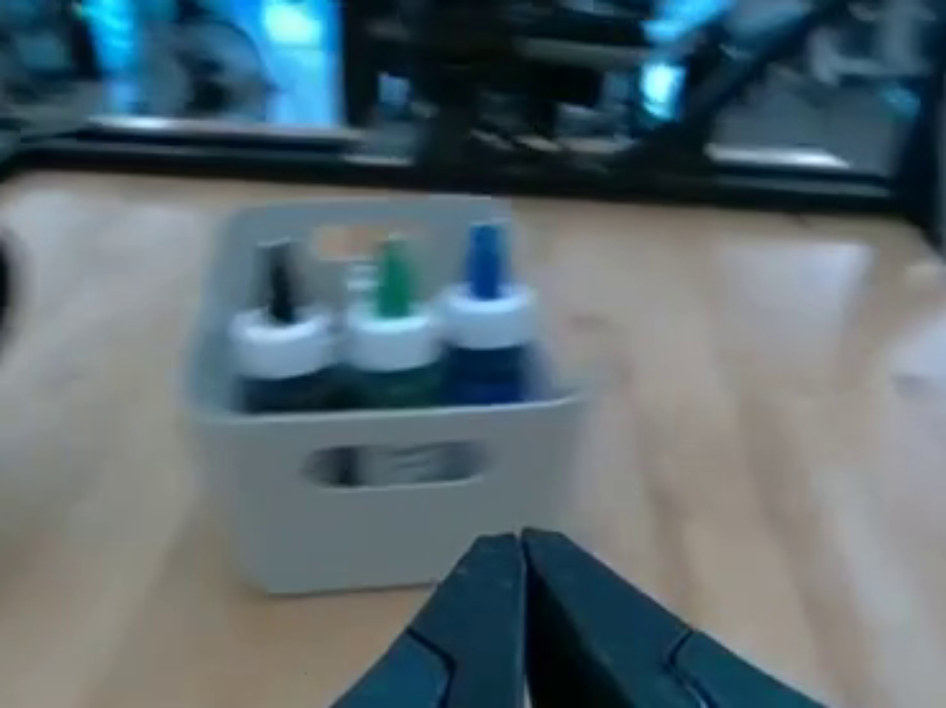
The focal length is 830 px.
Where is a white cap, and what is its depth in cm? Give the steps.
Position in the image: (285, 351)
Endpoints: (234, 346), (331, 342)
Span in pixels = √((331 − 234)² + (346 − 342)²) = 97 px
True span ≈ 3.0 cm
Distance from the camera = focal length × true span ÷ span in pixels = 830 × 3.0 ÷ 97 = 25.7 cm
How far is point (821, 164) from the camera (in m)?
0.691
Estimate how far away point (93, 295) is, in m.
0.504
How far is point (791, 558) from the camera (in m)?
0.316
